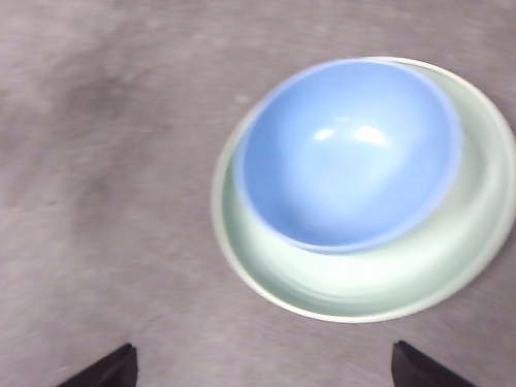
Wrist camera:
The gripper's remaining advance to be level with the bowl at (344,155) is 257 mm.
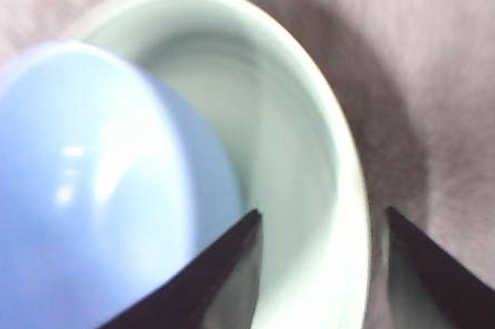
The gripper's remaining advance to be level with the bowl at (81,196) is 89 mm.
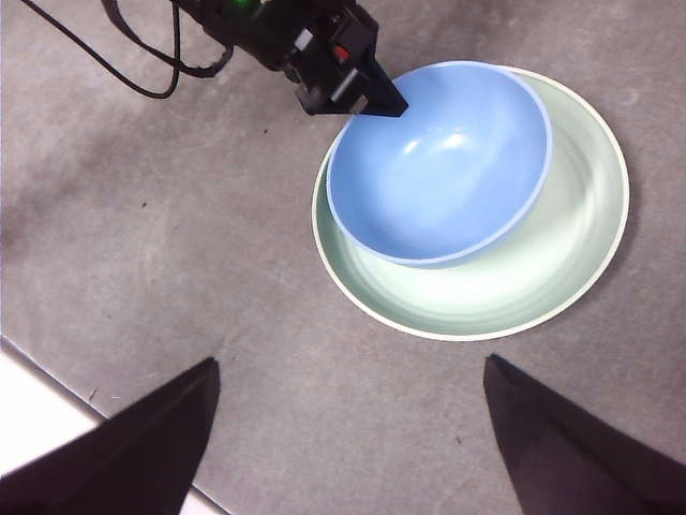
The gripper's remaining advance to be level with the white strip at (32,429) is 189 mm.
